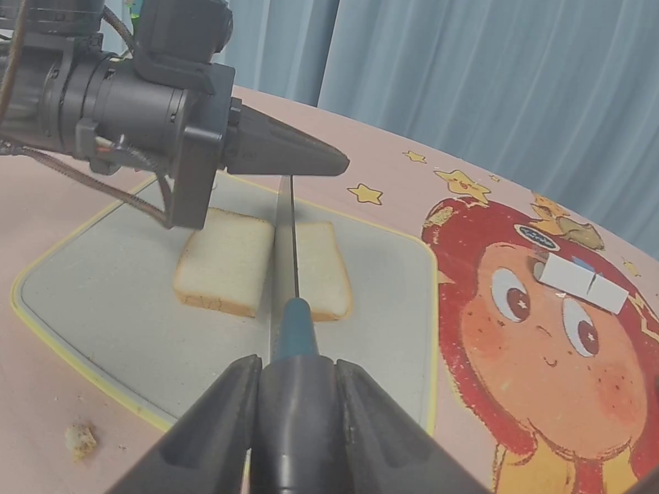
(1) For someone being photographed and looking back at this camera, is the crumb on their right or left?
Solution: right
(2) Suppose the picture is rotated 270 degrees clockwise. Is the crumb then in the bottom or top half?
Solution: bottom
